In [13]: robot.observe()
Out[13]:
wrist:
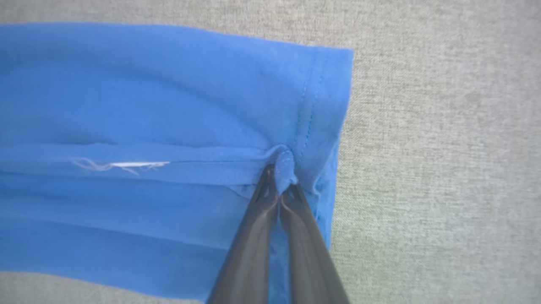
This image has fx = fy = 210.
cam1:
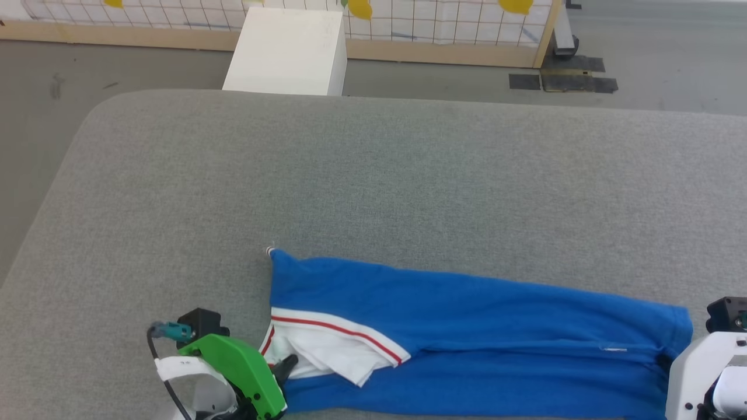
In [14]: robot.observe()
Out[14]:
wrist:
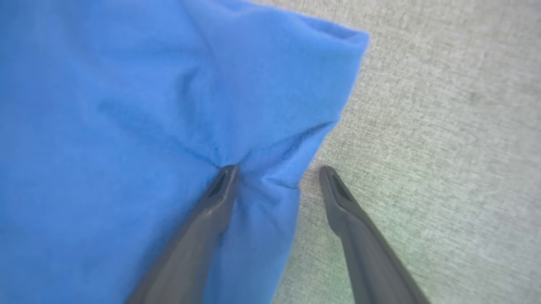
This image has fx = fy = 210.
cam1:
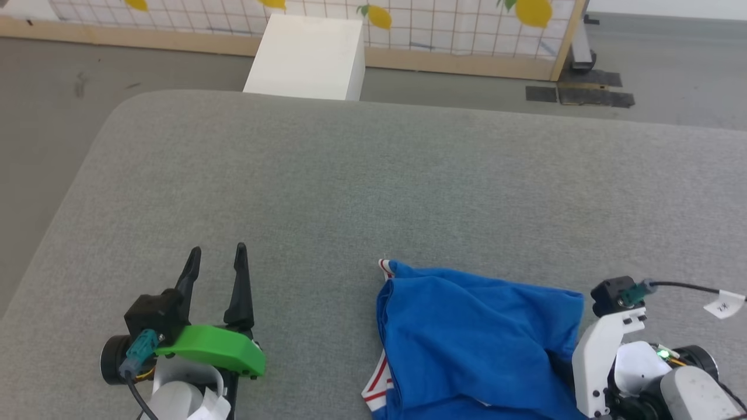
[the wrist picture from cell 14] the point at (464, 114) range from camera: 8.7 centimeters
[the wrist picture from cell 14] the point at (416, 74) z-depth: 9.2 centimeters
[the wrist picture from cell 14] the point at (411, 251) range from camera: 8.8 centimeters
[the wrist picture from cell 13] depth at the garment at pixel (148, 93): 10.0 centimeters
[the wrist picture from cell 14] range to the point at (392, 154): 9.3 centimeters
